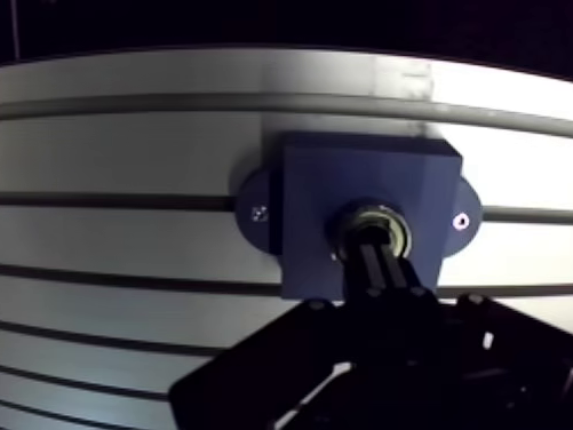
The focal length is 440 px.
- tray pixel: No tray in this image.
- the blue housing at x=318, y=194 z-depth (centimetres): 18.1
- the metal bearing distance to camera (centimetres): 17.9
